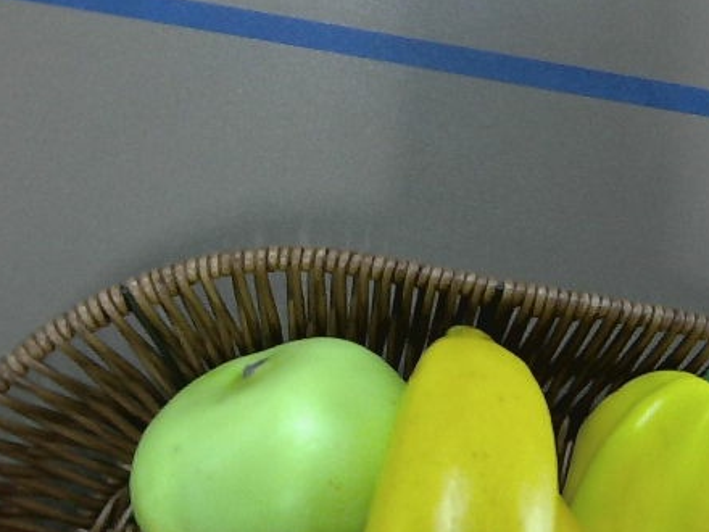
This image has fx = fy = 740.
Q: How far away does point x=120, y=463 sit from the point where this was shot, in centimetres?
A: Its depth is about 23.2 centimetres.
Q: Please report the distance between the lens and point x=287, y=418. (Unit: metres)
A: I'd say 0.173 metres.
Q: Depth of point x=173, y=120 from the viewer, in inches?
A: Its depth is about 10.1 inches.
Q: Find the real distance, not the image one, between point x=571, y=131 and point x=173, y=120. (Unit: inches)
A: That's roughly 5.4 inches.
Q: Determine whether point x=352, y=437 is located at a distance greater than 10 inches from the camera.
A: nope
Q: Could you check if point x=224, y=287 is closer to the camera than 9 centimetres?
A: nope
